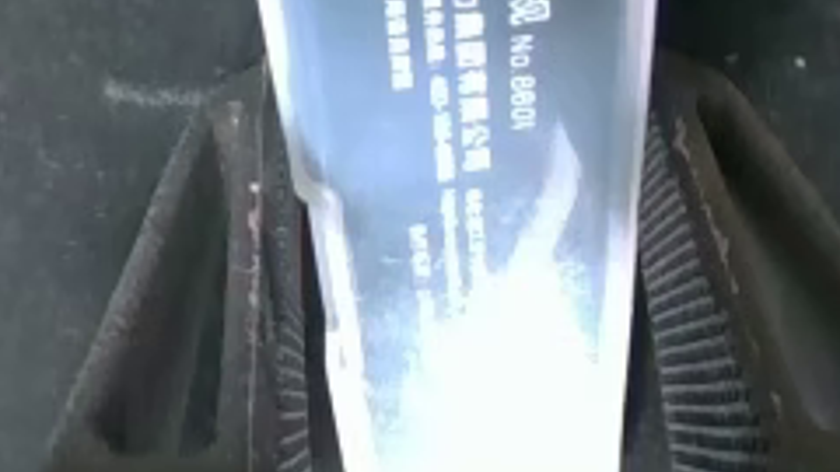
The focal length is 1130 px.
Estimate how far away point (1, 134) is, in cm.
12.0
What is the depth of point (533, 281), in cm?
11.9
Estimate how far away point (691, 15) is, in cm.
11.3
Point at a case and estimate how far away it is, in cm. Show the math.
Pixel: (453, 138)
Opposite edges: (264, 45), (652, 45)
Size in the image = 652 - 264 = 388 px
Physical size ≈ 3.5 cm
Depth = focal length × physical size / size in the image = 1130 × 3.5 / 388 = 10.2 cm
